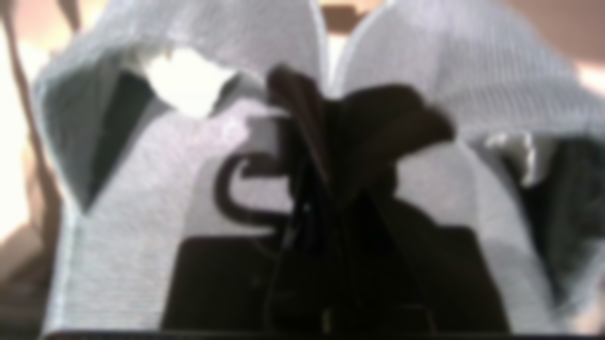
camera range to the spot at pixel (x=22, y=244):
0.536 meters
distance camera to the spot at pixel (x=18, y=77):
0.443 meters
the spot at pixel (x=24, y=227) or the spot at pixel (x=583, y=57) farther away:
the spot at pixel (x=24, y=227)
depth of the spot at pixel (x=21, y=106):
0.456 meters
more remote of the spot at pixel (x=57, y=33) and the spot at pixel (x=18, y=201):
the spot at pixel (x=18, y=201)
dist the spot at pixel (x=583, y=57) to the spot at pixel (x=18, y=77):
0.806 meters
